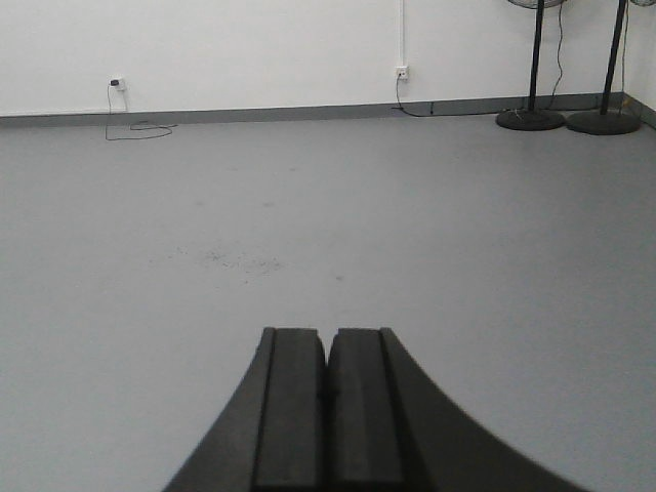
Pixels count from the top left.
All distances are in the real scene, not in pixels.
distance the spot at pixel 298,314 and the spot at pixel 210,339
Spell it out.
Twenty-eight centimetres.
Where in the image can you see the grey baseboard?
257,114
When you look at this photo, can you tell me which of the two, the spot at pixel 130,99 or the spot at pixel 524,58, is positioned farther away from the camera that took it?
The spot at pixel 130,99.
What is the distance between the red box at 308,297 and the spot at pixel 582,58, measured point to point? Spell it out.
Not in the image.
